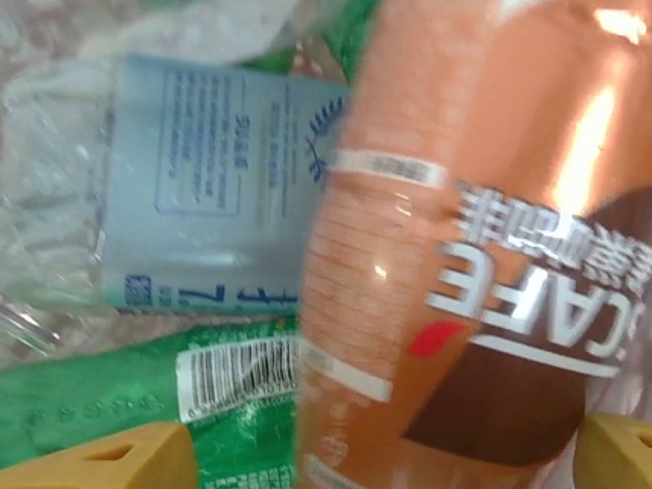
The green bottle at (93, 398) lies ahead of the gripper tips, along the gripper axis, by 4 cm.
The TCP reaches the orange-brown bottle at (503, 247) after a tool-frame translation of 2 cm right, 4 cm up and 0 cm back.
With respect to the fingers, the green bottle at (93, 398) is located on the left.
